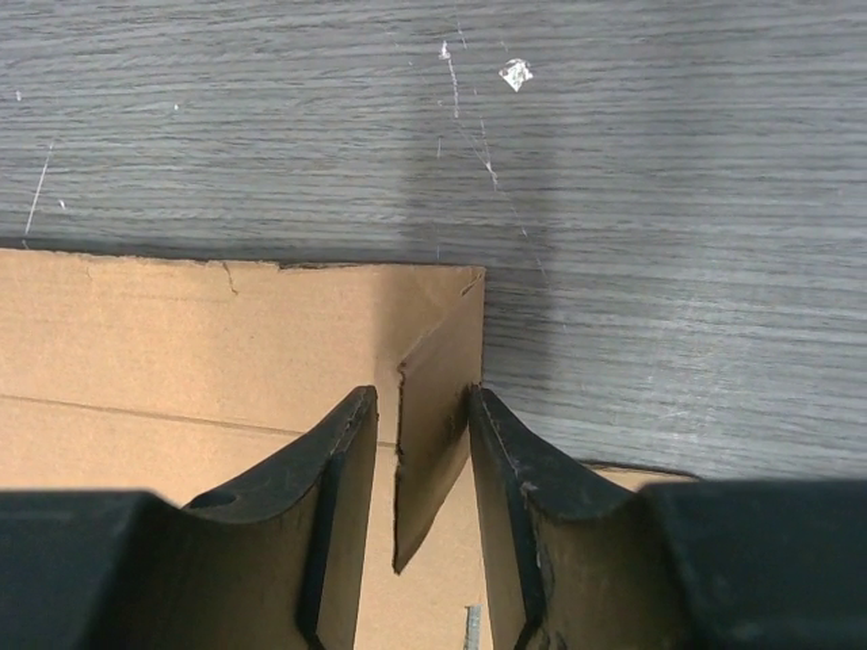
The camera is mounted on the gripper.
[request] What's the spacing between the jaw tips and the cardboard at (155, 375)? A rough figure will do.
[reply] 10 cm
